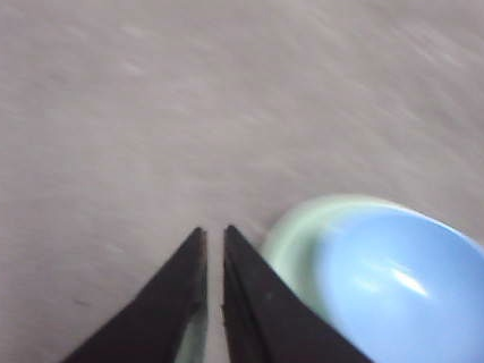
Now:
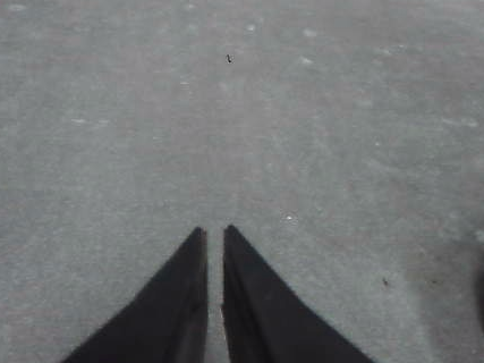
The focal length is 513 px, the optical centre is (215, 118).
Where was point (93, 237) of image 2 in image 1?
out of view
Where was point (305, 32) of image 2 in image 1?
[126, 29]
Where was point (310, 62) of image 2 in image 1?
[135, 70]
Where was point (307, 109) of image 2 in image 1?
[129, 126]
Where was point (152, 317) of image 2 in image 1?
on the gripper
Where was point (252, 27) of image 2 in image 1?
[77, 32]
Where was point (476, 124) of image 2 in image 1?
[270, 115]
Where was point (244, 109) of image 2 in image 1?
[70, 138]
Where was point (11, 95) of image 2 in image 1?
out of view
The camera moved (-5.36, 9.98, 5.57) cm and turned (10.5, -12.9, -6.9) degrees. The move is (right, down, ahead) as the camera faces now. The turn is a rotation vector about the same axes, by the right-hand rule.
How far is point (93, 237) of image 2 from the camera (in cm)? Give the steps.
Same point in image 1: out of view, so can't triangulate
Depth by eye: about 27.7 cm
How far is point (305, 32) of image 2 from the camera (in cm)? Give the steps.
Same point in image 1: (126, 29)
Lens distortion: small
Without the rotation = (126, 29) rotated by (-10.5, 12.9, 6.9) degrees = (248, 122)
Disparity in y = 122 - 32 = 90 px
Pixels from centre = 122 - 118 = 4 px
Depth = (focal length * move down - pixels from centre * move ahead) / disparity = (513 * 9.98 - 4 * 5.57) / 90 = (5119.74 - 22.28) / 90 = 5097.46 / 90 = 56.6 cm
